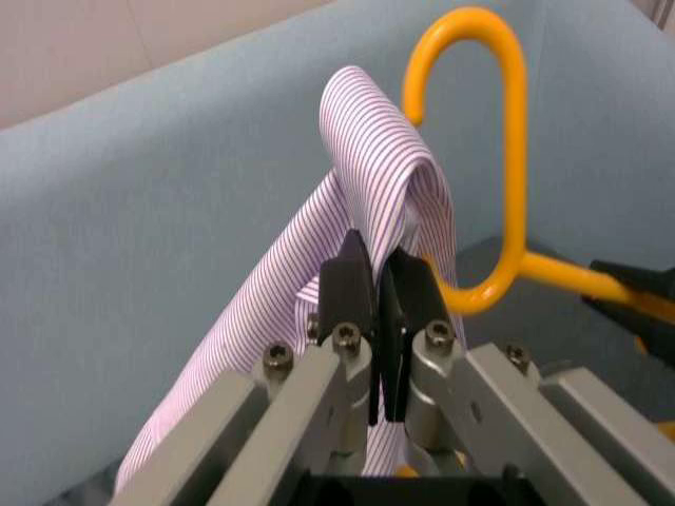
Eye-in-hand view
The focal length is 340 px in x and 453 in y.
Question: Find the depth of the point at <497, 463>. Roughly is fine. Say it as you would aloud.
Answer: Seven centimetres.

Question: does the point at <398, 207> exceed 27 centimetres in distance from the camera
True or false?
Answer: False.

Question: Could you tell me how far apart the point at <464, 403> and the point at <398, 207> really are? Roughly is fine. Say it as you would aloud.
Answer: Five centimetres.

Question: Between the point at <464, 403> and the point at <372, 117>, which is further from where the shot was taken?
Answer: The point at <372, 117>.

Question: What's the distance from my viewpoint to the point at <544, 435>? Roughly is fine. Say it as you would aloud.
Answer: Six centimetres.

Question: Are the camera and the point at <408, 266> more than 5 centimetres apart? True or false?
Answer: True.

